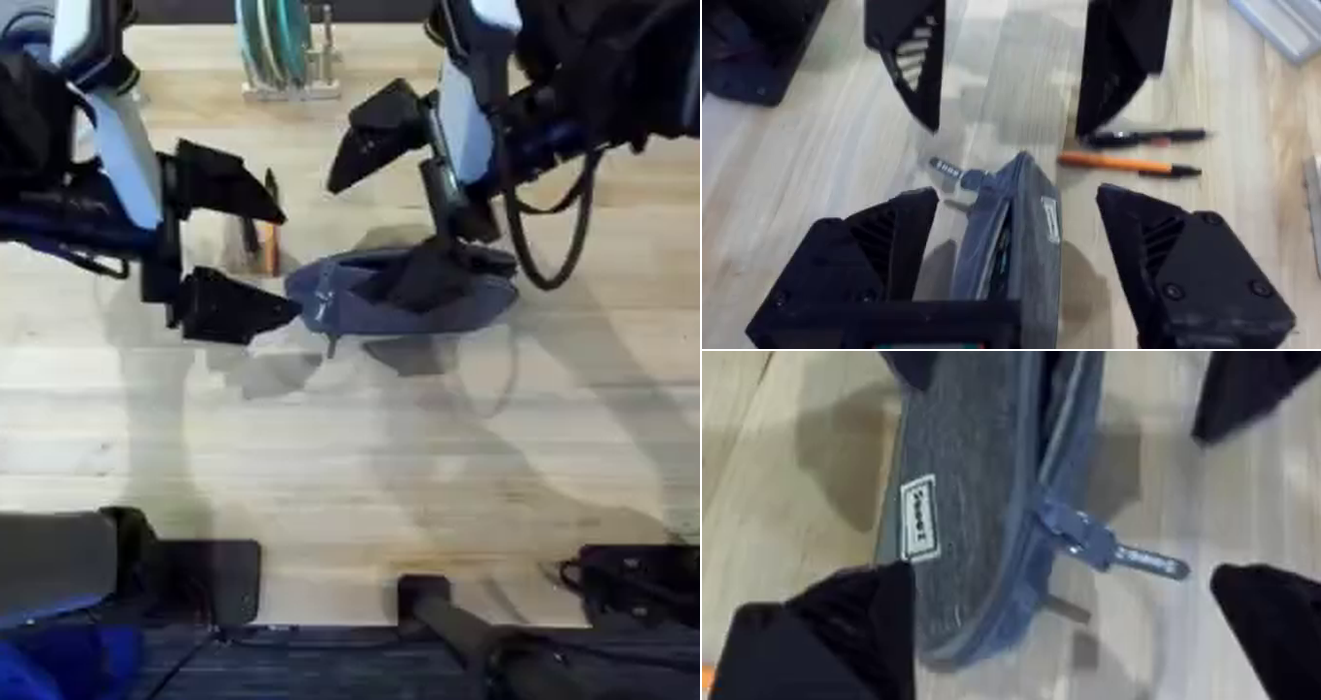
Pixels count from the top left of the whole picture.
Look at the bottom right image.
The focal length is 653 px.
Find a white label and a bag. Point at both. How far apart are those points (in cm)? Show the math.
White label: at (921, 520), depth: about 27.2 cm
Bag: at (981, 469), depth: about 24.7 cm
Offset across the image: about 3.0 cm
Depth offset = 27.2 - 24.7 = 2.5 cm
Straight-line distance = sqrt(offset across the image^2 + depth offset^2) = sqrt(3.0^2 + 2.5^2) = 3.9 cm
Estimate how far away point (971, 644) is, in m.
0.263
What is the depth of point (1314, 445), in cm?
38.5
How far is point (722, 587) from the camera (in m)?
0.304
